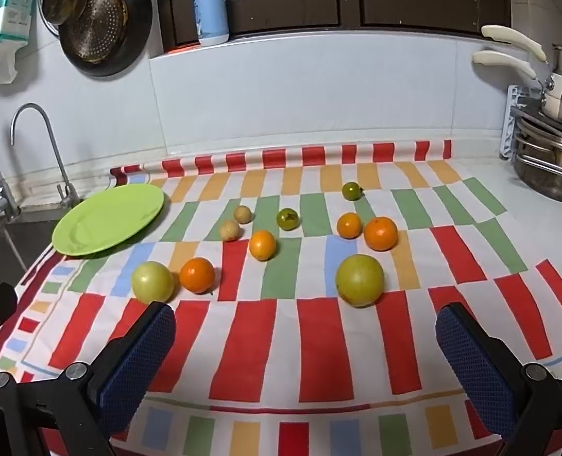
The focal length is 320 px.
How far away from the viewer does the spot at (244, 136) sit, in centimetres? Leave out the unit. 60.0
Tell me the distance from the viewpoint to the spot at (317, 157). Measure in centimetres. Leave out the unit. 58.9
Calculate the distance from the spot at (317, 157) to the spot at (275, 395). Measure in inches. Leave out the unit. 17.7
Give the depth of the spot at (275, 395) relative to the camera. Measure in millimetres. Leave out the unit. 237
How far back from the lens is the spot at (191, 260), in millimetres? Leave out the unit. 341
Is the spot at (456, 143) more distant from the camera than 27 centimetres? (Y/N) Y
